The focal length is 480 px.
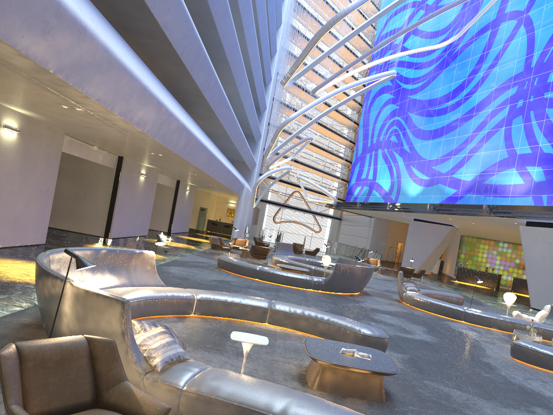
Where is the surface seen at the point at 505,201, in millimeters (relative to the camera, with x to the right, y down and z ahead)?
(12254, -1177, 25583)

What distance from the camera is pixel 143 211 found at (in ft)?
78.0

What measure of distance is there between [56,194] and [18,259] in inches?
380

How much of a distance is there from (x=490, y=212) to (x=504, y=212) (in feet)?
2.63

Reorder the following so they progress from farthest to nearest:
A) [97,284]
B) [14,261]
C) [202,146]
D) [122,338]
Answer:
[202,146] → [14,261] → [97,284] → [122,338]

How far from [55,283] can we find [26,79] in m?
4.66

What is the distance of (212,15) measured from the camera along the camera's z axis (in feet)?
54.8

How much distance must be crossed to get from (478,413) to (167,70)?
15.8 metres

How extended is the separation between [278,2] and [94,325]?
3868 centimetres

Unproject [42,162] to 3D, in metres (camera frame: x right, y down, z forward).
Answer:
(-6.55, -1.72, 13.39)

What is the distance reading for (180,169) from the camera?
21.7 m

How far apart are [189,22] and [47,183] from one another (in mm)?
6113

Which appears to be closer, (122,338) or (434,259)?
(122,338)

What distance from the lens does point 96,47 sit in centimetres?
757

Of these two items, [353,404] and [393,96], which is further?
[393,96]

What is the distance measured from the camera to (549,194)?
22933 mm

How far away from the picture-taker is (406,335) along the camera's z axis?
403 inches

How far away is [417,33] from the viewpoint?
37774mm

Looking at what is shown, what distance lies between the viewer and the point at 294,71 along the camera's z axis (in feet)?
71.5

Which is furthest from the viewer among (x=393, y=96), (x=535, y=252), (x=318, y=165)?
(x=318, y=165)

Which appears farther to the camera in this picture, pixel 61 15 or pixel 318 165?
pixel 318 165

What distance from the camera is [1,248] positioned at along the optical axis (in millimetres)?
12077

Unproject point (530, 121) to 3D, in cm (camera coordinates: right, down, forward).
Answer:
(1321, -533, 2488)
